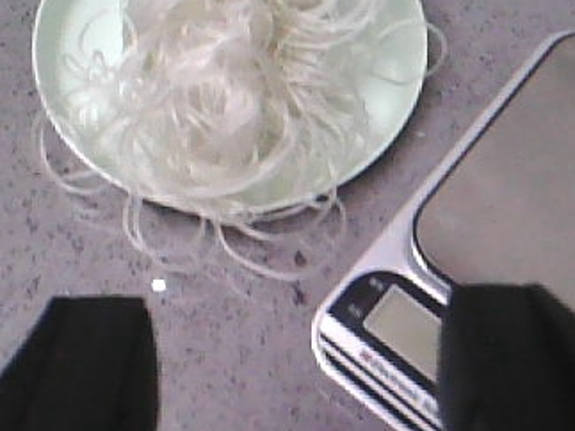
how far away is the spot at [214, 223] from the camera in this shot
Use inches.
15.4 inches
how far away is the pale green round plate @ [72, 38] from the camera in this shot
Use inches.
16.3 inches
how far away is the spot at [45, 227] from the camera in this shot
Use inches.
15.3 inches
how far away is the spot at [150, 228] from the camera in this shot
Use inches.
15.4 inches
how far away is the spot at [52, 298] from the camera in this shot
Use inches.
13.7 inches
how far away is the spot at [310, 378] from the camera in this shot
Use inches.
14.6 inches
